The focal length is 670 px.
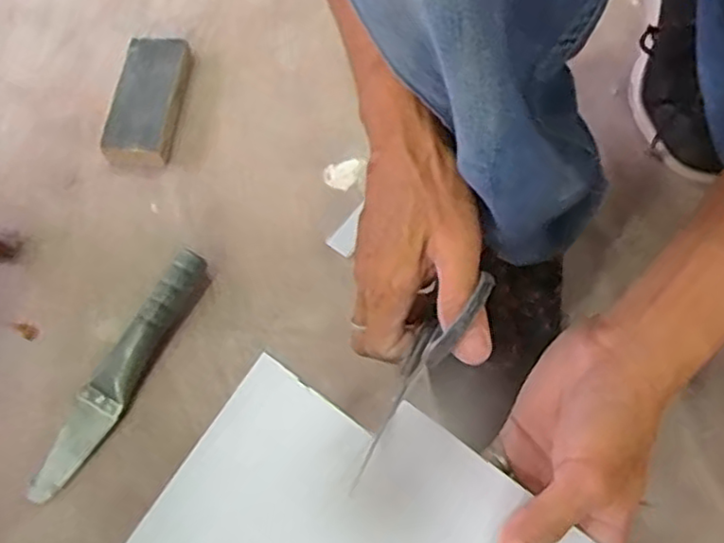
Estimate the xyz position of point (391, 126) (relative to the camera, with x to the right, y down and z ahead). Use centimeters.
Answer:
(1.5, -7.6, 35.3)

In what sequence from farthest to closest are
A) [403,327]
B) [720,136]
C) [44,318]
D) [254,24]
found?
[254,24] → [44,318] → [720,136] → [403,327]

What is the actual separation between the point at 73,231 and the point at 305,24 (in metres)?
0.288

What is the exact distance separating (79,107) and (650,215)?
504 mm

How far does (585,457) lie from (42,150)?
51.6 cm

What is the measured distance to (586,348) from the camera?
0.329m

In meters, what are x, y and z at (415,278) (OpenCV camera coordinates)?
(0.028, 0.004, 0.352)

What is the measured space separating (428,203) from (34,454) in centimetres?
35.4

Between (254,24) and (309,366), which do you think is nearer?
(309,366)

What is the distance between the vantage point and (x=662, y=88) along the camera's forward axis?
1.823 feet

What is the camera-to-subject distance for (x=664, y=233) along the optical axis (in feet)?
1.747

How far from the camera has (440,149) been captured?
345mm

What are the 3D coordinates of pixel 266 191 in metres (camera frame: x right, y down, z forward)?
(-0.081, -0.068, 0.570)

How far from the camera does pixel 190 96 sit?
1.975 ft

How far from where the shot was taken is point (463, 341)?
1.060 feet

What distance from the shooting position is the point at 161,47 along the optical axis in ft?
2.019

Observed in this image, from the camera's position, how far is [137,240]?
55.5 cm

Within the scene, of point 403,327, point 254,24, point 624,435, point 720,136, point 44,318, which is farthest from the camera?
point 254,24

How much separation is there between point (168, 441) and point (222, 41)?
37.2cm

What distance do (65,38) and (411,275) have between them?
19.17 inches

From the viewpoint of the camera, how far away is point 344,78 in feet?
2.006

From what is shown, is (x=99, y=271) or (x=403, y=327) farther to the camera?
(x=99, y=271)

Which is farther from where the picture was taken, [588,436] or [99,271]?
[99,271]
